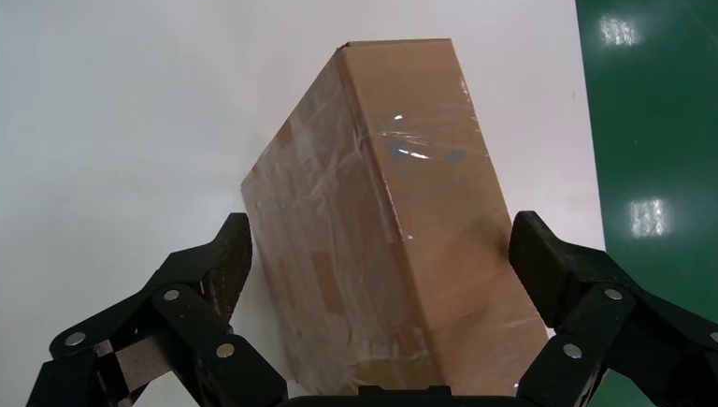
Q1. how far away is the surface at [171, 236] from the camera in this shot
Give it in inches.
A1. approximately 13.3 inches

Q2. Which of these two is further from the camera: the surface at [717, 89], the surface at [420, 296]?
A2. the surface at [717, 89]

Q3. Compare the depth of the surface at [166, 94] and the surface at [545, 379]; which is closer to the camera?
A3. the surface at [545, 379]

